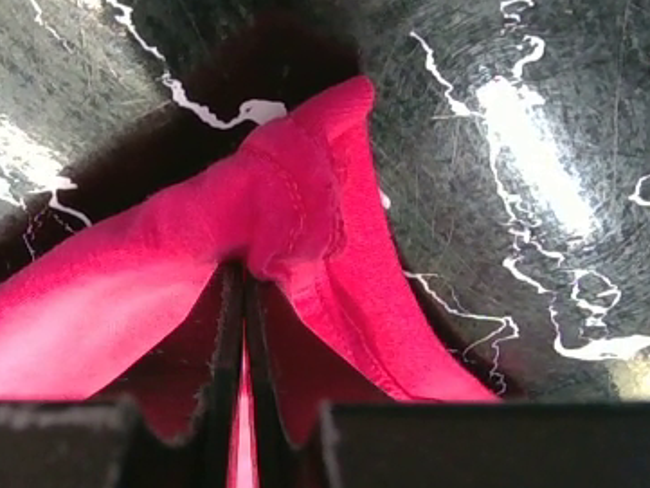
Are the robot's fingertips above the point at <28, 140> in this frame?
no
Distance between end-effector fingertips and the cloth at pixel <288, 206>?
2.4 cm
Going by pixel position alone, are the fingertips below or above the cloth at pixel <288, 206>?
below
